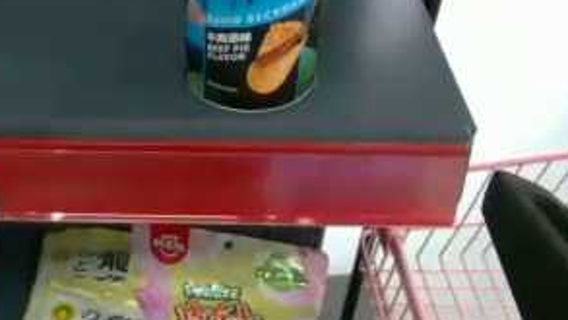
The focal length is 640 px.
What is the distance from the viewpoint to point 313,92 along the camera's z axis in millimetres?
319

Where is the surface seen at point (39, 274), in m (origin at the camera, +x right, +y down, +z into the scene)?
(-0.282, 0.132, 0.700)

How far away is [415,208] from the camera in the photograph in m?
0.312

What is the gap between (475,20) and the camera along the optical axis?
2.406 meters

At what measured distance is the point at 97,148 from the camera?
0.937ft

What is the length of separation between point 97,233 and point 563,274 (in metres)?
0.698

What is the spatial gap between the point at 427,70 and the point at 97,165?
171 mm

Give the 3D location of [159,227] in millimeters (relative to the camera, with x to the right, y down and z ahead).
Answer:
(-109, 60, 548)

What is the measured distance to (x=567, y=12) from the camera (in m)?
2.481

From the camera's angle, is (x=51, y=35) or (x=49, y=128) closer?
(x=49, y=128)

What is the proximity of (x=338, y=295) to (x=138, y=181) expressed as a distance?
1.054 m

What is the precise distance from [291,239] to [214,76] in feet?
0.995

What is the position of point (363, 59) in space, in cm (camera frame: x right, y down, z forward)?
(3.9, -5.1, 34.4)

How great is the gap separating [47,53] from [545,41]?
89.31 inches

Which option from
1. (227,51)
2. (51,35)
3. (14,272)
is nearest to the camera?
(227,51)

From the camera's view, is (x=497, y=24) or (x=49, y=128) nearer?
(x=49, y=128)

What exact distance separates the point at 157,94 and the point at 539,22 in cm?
236.0

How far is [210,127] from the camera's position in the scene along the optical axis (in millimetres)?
294

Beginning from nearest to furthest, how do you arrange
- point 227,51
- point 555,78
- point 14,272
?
1. point 227,51
2. point 14,272
3. point 555,78

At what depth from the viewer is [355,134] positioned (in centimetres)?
30.1

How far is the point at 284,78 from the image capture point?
29.4cm

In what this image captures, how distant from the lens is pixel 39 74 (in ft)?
1.041
